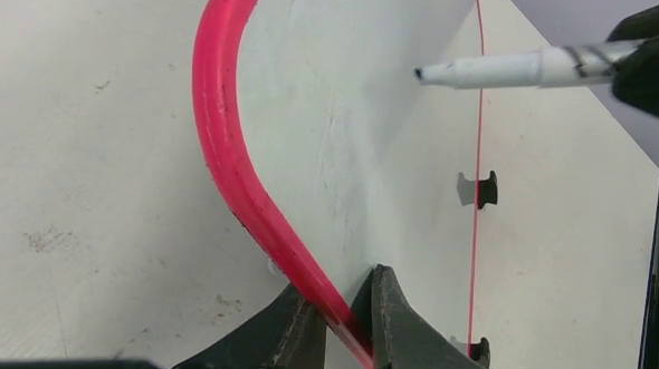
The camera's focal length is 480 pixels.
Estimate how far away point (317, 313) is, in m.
0.111
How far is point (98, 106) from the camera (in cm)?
28.3
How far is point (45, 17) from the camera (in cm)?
28.5
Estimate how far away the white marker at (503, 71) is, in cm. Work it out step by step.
Real size ≈ 4.6 cm
Edge pixels: (418, 78), (618, 62)
Size in pixels = sqrt((618 - 418)^2 + (78 - 62)^2) = 201 px
Depth = focal length * real size / size in pixels = 480 * 4.6 / 201 = 11.0 cm
